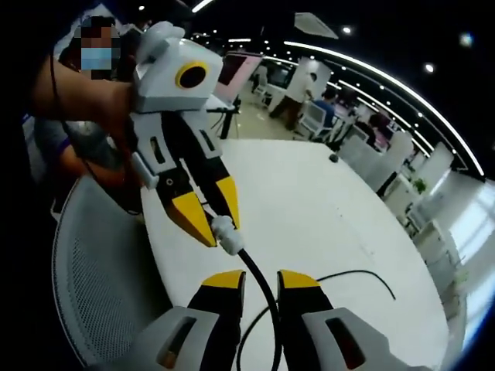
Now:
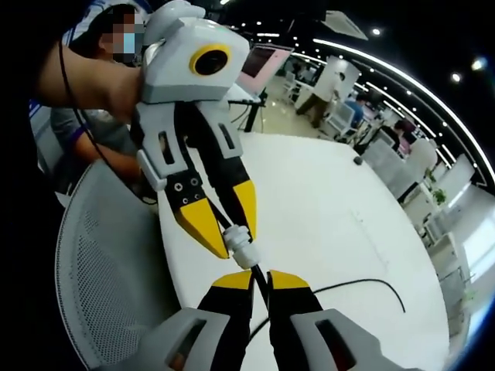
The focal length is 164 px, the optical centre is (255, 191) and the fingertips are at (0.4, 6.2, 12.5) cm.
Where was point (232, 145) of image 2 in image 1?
[212, 147]
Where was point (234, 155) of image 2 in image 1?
[215, 156]
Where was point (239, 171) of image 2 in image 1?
[220, 169]
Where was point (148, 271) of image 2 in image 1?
[138, 277]
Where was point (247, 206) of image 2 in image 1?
[229, 199]
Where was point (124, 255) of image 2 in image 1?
[113, 263]
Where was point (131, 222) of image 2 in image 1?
[118, 232]
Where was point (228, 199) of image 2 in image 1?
[212, 194]
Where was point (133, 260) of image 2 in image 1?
[122, 268]
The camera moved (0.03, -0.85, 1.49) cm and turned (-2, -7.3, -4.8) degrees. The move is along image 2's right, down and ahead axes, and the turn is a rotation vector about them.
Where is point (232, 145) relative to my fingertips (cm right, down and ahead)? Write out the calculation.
Same point in image 1: (212, 147)
Lens distortion: small
Corrected for the turn = (212, 147) rotated by (2, 7.3, 4.8) degrees = (237, 139)
Disparity in y = 139 − 145 = -6 px, too small to triangulate
Depth by eye ≈ 13.5 cm
Right of the camera ≈ -1.9 cm
Down from the camera ≈ -4.0 cm
From the fingertips = (right, down, depth) − fingertips = (-1.9, -4.0, 13.5) − (0.4, 6.2, 12.5) = (-2.3, -10.2, 1.0) cm
Is that point where the fingertips would close? no
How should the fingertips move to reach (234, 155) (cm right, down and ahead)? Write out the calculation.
Same point in image 1: (215, 156)
Lens distortion: small
Corrected for the turn = (215, 156) rotated by (2, 7.3, 4.8) degrees = (240, 148)
Disparity in y = 148 − 155 = -7 px, too small to triangulate
Depth by eye ≈ 13.3 cm
Right of the camera = (x − centre x) × depth ÷ focal length = (234 − 255) × 13.3 ÷ 164 = -1.7 cm
Down from the camera = (y − centre y) × depth ÷ focal length = (155 − 191) × 13.3 ÷ 164 = -2.9 cm
From the fingertips = (right, down, depth) − fingertips = (-1.7, -2.9, 13.3) − (0.4, 6.2, 12.5) = (-2.1, -9.1, 0.8) cm
Is that point where the fingertips would close? no
